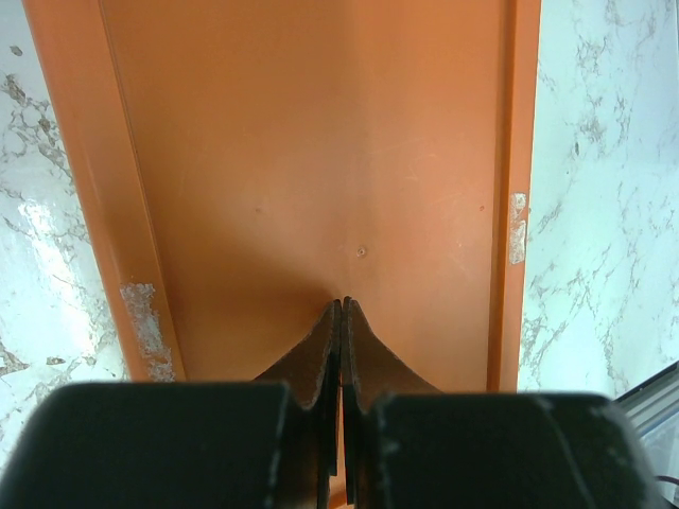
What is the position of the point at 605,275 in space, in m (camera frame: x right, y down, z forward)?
(0.302, 0.022, 0.481)

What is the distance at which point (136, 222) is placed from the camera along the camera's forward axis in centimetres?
11.2

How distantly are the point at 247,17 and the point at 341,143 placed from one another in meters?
0.04

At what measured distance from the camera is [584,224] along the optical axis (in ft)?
1.44

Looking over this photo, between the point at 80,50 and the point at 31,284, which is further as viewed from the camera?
the point at 31,284

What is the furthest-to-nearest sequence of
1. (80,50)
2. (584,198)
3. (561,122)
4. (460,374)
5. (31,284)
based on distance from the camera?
1. (584,198)
2. (561,122)
3. (31,284)
4. (460,374)
5. (80,50)

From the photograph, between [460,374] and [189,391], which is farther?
[460,374]

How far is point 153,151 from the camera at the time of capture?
0.368 feet

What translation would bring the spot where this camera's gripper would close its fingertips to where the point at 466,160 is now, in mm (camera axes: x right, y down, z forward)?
(48, -56, 12)

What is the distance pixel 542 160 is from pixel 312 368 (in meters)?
0.37

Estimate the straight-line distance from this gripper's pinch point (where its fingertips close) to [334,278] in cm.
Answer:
1.1

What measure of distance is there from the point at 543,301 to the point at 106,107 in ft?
1.45

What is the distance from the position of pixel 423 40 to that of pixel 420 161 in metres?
0.04

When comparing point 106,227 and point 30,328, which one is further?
point 30,328

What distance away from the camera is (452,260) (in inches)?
6.76

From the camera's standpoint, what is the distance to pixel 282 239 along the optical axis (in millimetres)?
136

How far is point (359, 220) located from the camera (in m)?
0.15

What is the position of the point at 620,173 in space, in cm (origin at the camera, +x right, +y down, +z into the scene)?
(29.5, -8.9, 44.4)

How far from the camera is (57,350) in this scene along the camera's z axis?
0.24m

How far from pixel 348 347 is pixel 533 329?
0.40m

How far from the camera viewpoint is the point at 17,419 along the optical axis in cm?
24.3

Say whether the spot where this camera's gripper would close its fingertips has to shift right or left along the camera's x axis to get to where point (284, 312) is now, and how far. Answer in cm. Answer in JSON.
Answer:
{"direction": "left", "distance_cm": 1.9}

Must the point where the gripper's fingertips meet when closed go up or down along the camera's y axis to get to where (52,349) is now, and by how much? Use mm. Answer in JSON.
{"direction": "down", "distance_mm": 36}

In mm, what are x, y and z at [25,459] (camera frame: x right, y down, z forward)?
(-24, 15, 31)

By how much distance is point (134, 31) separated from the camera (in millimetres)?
103

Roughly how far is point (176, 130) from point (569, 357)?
1.682 ft

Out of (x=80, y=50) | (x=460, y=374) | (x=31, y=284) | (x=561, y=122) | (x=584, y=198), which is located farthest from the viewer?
(x=584, y=198)
